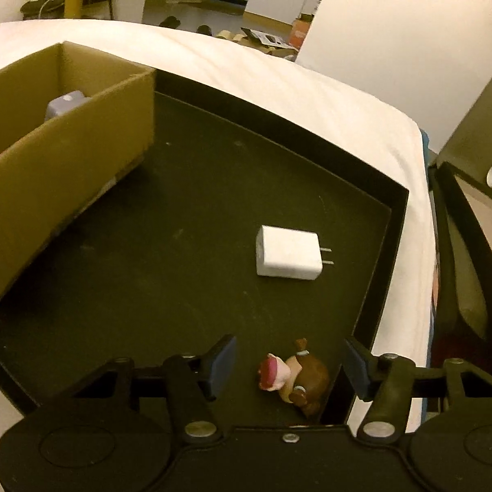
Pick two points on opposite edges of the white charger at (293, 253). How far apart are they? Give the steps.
True span ≈ 3.9 cm
Opposite edges: (291, 278), (296, 230)
Span in the image = √((296 - 291)² + (278 - 230)²) = 48 px
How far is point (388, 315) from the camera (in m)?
0.241
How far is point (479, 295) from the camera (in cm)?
33.8
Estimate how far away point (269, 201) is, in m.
0.279
